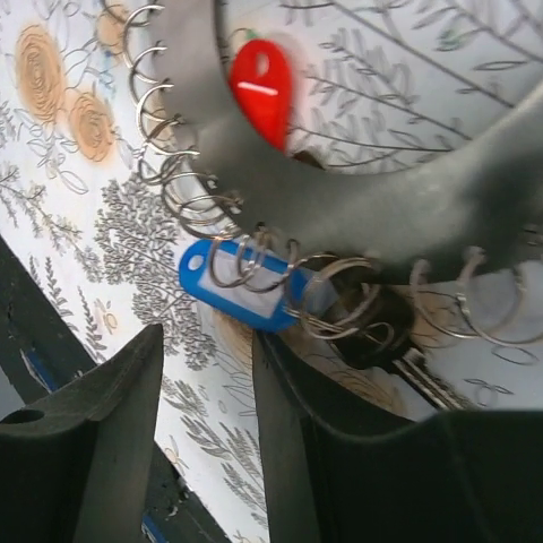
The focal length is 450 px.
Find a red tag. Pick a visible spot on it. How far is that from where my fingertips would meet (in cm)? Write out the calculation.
Where the fingertips would meet: at (206, 333), depth ≈ 14.9 cm
Red tag: at (259, 72), depth ≈ 12.0 cm
Forward = object depth − fingertip depth = 12.0 − 14.9 = -2.9 cm
Right of the fingertips ≈ 1.5 cm
Down from the fingertips ≈ -7.4 cm
Straight-line distance = √(forward² + right² + down²) = √((-2.9)² + 1.5² + (-7.4)²) = 8.1 cm
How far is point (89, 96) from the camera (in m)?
0.18
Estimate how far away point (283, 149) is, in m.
0.12
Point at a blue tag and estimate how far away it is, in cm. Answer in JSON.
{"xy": [261, 311], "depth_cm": 13.3}
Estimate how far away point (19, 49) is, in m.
0.20
